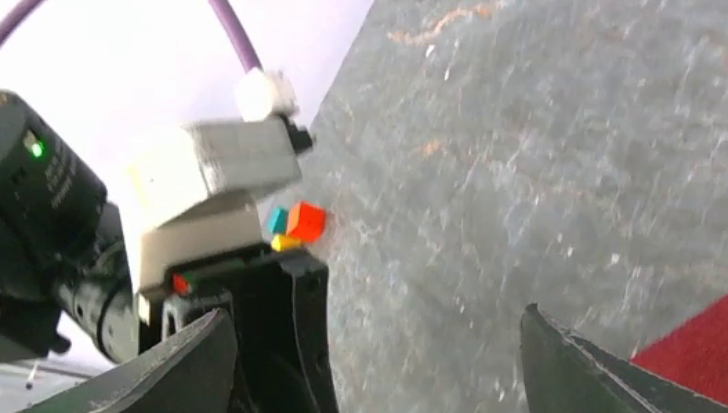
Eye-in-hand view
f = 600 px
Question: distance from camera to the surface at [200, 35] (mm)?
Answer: 691

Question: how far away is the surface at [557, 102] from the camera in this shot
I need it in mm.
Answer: 316

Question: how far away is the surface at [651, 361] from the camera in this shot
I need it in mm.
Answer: 201

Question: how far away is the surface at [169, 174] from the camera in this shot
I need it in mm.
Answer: 196

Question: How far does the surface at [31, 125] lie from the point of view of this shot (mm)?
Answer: 232

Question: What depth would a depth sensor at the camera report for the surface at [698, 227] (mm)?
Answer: 217

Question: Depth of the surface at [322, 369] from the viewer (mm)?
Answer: 244

